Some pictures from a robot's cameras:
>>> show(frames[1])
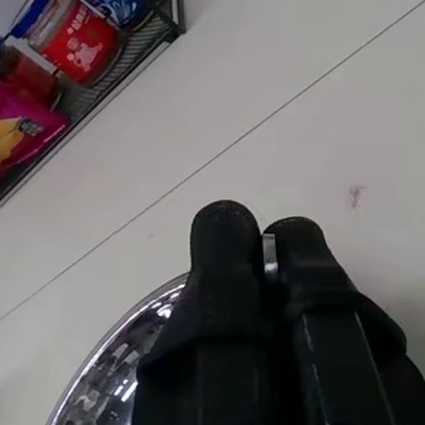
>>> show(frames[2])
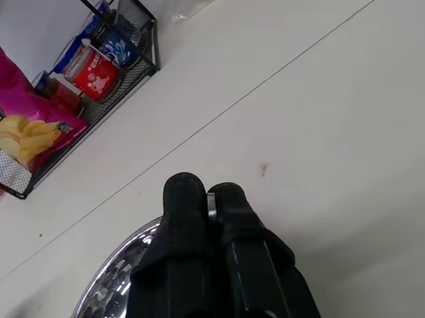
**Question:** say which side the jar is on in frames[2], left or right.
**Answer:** Left

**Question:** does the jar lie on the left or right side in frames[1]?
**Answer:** Left

